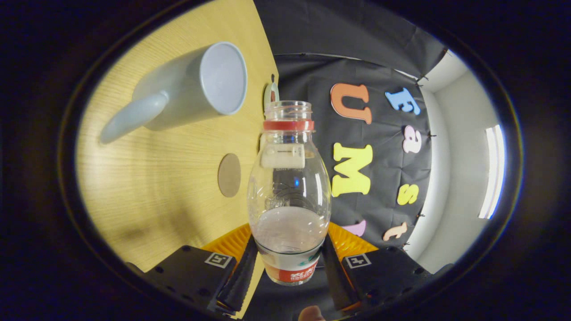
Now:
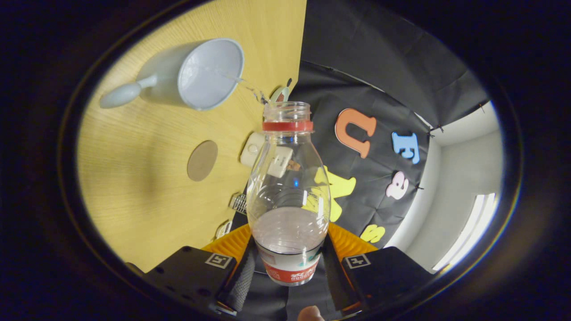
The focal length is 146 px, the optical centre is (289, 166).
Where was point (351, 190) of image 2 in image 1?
[371, 157]
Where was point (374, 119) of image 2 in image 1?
[363, 86]
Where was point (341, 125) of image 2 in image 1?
[336, 100]
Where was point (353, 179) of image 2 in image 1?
[368, 146]
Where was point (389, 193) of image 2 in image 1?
[406, 149]
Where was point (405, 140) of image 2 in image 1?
[399, 96]
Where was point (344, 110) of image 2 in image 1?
[333, 86]
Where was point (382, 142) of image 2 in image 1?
[379, 104]
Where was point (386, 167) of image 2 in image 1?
[393, 125]
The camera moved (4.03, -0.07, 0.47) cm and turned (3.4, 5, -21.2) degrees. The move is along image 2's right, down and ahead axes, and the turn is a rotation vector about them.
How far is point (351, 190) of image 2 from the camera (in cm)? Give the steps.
Match in image 1: (371, 157)
Lens distortion: too large to triangulate
Depth by eye ≈ 89.9 cm
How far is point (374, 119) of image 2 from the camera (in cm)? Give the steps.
Match in image 1: (363, 86)
Lens distortion: too large to triangulate
Depth by eye ≈ 89.9 cm
